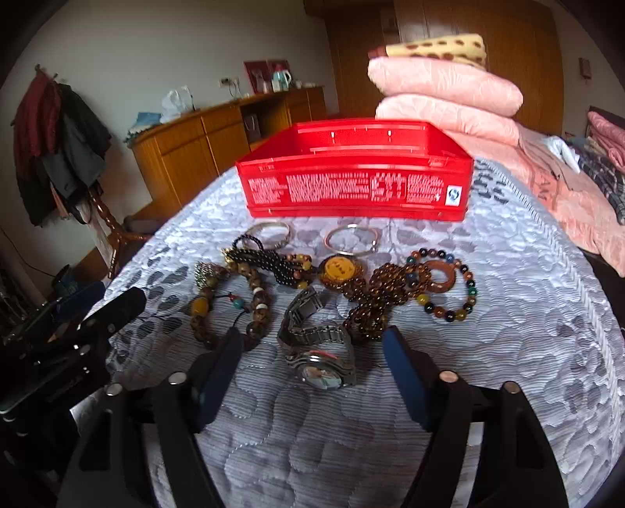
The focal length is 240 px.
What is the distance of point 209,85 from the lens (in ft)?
5.342

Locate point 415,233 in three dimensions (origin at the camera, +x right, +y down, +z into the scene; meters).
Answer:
(0.097, -0.031, 0.211)

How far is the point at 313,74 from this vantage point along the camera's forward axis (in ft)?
9.037

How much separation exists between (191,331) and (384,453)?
0.495 feet

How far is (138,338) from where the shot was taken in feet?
0.518

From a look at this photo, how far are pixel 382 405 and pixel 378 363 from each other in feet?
0.087

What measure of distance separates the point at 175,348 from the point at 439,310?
0.188m

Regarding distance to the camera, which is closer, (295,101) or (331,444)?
(331,444)

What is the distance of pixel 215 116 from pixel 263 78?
4.150 ft

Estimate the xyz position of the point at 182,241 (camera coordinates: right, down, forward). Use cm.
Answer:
(-16.0, -3.1, 26.3)

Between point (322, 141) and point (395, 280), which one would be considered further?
point (322, 141)

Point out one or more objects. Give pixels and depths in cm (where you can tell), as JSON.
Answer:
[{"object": "coat stand", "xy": [66, 137]}, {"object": "large-bead bracelet", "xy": [231, 303]}, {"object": "multicolour bead bracelet", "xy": [449, 289]}, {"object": "red plastic box", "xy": [357, 178], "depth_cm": 21.2}, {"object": "amber pendant", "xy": [339, 270], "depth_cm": 17.7}, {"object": "quilted white bedspread", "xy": [507, 313], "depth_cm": 12.9}]

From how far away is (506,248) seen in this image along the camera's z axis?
0.574 ft

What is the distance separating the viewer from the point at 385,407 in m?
0.106

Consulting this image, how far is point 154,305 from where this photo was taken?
0.188 m

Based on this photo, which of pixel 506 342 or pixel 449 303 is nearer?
pixel 506 342

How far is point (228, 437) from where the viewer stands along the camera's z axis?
100 mm

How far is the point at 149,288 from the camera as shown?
0.675 feet
